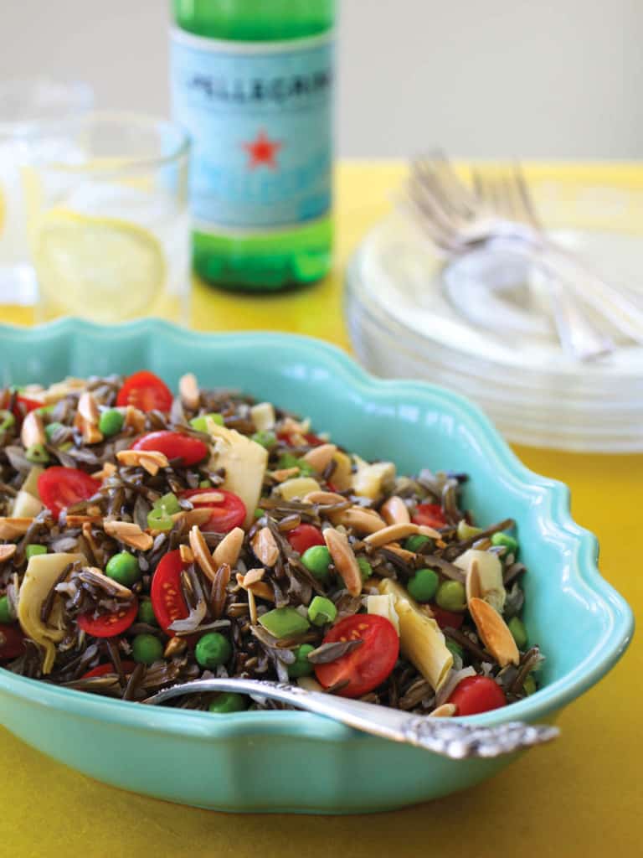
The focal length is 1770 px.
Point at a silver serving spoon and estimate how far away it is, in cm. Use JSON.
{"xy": [384, 720], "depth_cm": 48.2}
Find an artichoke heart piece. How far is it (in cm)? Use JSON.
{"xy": [36, 598], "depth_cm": 55.7}
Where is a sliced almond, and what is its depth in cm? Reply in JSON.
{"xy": [399, 534], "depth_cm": 58.5}
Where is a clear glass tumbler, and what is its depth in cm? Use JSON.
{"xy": [112, 221], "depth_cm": 78.0}
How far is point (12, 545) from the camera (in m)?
0.577
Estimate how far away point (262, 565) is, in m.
0.564
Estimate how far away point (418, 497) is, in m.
0.632
